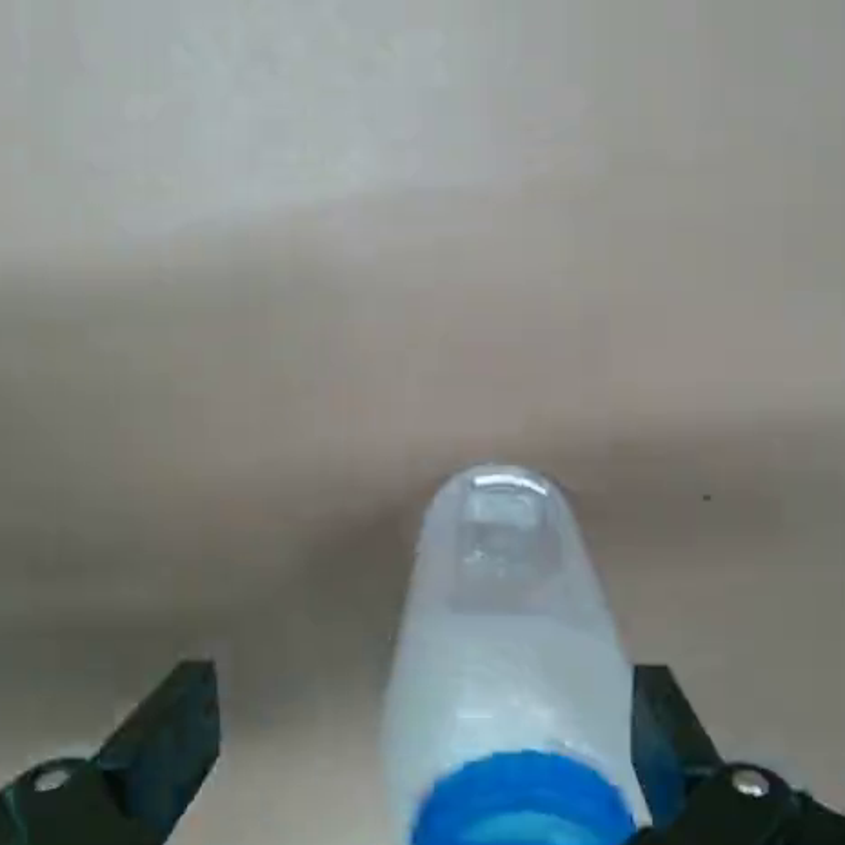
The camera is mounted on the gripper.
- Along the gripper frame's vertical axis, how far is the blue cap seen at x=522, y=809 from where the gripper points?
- You'd move 5.1 cm down.
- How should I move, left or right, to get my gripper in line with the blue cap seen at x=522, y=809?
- Right, I think.
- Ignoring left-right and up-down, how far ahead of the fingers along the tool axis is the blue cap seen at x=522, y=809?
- Approximately 2.7 cm.
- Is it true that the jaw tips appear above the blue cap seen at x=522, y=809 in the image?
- Yes.
